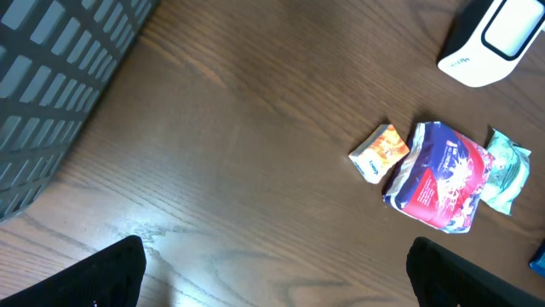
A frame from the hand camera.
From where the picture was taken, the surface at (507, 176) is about 43 centimeters away.
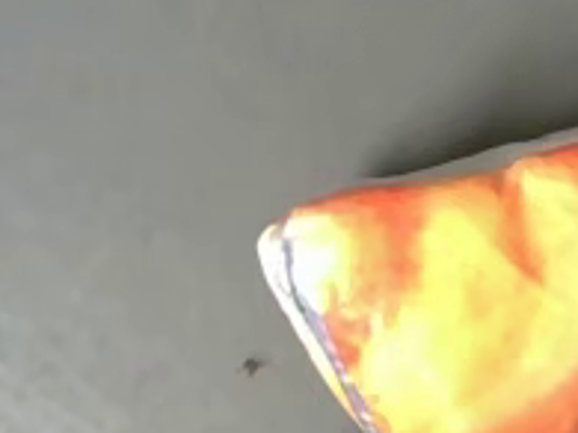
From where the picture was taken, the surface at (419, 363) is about 8 centimeters away.
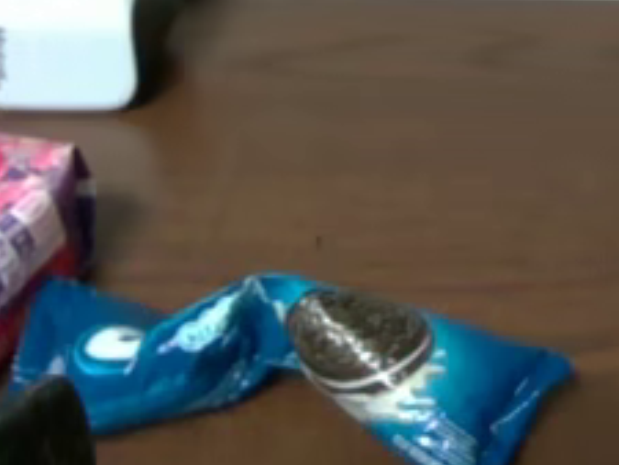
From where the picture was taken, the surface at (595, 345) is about 32 centimeters away.
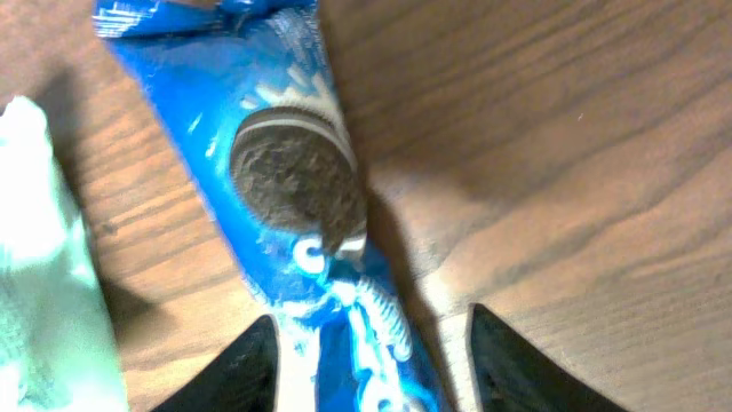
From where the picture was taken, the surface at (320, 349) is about 12 centimeters away.
